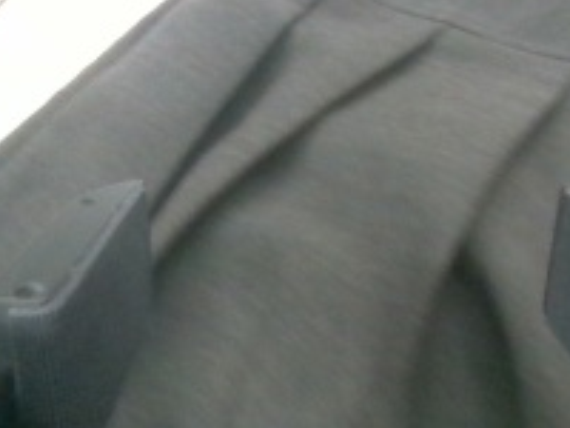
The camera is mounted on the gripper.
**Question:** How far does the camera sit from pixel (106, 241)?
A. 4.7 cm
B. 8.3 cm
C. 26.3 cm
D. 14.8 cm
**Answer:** B

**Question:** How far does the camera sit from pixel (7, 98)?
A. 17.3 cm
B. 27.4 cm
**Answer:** B

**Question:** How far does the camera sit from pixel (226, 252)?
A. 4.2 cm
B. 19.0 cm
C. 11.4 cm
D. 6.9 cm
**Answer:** B

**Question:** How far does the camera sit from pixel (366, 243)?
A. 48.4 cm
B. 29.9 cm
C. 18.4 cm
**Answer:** C

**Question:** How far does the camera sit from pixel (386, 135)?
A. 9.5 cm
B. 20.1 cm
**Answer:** B

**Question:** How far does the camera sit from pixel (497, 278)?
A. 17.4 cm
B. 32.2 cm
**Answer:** A

